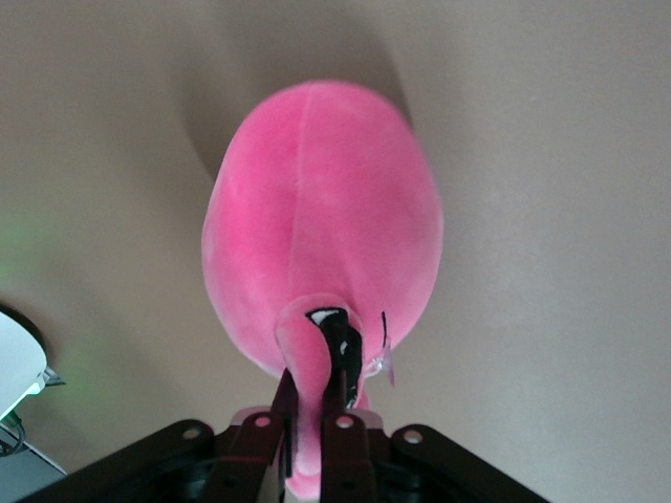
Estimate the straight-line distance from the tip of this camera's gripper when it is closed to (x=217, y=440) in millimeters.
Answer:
55

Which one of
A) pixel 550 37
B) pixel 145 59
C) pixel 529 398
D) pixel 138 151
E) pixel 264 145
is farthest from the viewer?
pixel 529 398

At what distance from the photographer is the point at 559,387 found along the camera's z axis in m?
0.406

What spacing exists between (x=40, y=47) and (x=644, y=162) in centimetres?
41.0

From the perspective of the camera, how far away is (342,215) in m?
0.184

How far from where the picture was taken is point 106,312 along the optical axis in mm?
427

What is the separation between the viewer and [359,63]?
0.253 m

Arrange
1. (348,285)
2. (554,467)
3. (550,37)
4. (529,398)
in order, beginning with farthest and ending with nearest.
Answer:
(554,467), (529,398), (550,37), (348,285)

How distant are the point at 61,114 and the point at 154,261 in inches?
5.43

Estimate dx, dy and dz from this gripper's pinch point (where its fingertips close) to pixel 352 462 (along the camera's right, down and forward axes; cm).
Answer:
(1.4, -1.5, -7.1)

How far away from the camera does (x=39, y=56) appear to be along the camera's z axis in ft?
0.905

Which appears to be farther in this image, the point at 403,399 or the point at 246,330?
the point at 403,399

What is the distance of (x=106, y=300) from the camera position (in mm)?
415

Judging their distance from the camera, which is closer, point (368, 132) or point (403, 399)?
point (368, 132)

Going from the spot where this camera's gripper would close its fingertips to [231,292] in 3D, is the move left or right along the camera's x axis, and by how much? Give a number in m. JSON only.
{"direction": "left", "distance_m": 0.041}

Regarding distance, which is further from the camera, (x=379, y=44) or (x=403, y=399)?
(x=403, y=399)

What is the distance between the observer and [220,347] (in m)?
0.436

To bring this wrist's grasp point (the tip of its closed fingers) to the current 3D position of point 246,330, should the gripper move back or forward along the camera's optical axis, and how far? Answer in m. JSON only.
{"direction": "forward", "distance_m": 0.029}

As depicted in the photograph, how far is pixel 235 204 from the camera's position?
0.629 ft

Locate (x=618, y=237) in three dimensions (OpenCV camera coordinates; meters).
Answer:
(0.208, -0.014, 0.299)

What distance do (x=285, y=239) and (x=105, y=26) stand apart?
0.672 ft

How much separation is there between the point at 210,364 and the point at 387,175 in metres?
0.349

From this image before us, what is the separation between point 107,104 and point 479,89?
0.844 feet

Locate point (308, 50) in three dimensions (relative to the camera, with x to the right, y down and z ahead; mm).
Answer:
(-19, -128, 252)

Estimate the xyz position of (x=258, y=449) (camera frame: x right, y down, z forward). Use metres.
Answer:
(-0.020, 0.049, 0.103)

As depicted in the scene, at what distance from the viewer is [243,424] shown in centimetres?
11.7

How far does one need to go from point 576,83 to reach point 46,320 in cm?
54.0
